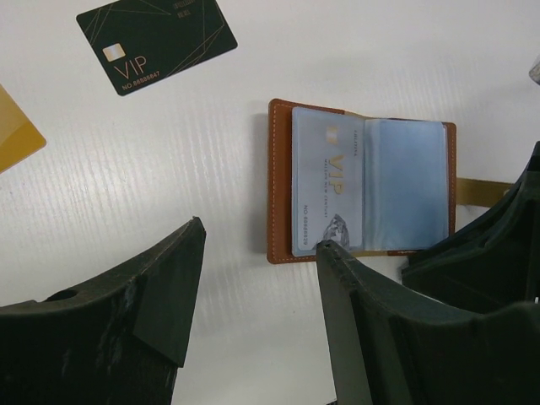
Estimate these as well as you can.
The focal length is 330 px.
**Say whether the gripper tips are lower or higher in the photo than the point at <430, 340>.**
Higher

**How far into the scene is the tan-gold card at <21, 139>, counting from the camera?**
0.190 m

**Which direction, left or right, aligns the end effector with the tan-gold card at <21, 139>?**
Left

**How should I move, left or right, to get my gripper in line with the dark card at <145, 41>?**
Left

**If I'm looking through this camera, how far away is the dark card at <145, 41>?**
0.208 m

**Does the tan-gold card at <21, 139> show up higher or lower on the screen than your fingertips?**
Higher

